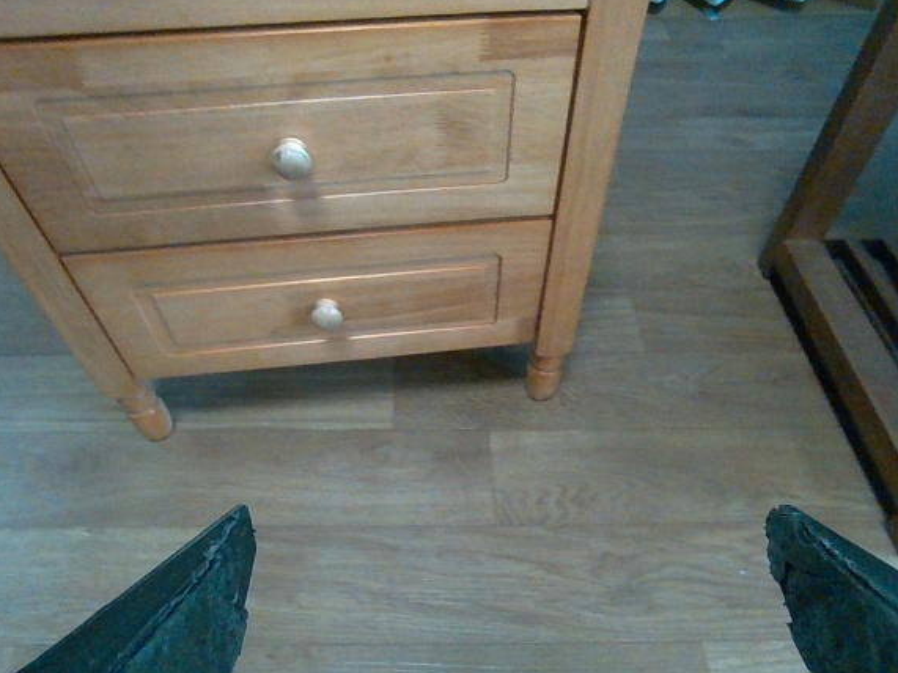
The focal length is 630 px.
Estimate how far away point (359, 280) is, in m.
0.504
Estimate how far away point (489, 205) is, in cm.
46.2
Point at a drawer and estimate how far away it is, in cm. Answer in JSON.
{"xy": [129, 140], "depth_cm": 38.9}
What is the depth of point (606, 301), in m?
0.781
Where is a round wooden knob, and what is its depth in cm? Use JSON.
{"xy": [291, 159], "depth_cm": 39.3}
